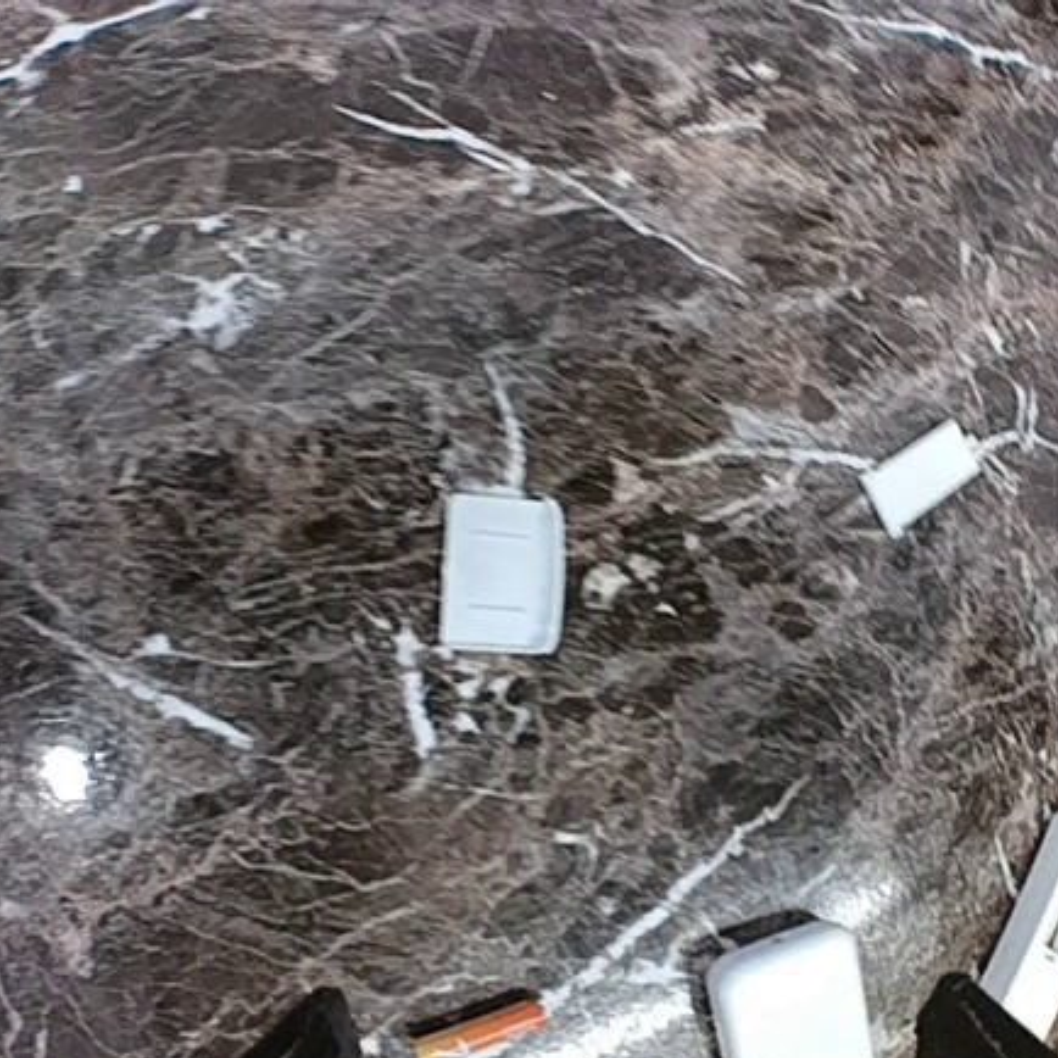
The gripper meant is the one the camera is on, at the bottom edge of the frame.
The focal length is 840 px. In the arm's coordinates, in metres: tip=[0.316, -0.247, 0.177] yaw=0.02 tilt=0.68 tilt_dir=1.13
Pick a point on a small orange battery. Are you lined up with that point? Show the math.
Small orange battery: pixel (444, 1047)
Going straight down, the gripper lands at: (459, 857)
Error right in the picture ≈ -0.007 m
Error up in the picture ≈ -0.060 m
Picture right, in the arm's axes = (cos(yaw), sin(yaw)) = (cos(0.02), sin(0.02)) = (1.000, 0.020)
Picture up, in the arm's axes = (-sin(yaw), cos(yaw)) = (-0.020, 1.000)
Move = error right · picture right + error up · picture up = -0.007 · (1.000, 0.020) + (-0.060) · (-0.020, 1.000) = (-0.006, -0.060) m
New position = tip + move = (0.316, -0.247) + (-0.006, -0.060) = (0.310, -0.307) m
Distance to move = √((-0.006)² + (-0.060)²) = 0.060 m
Lined up (within 0.02 m)? 0.060 ≥ 0.02, so no
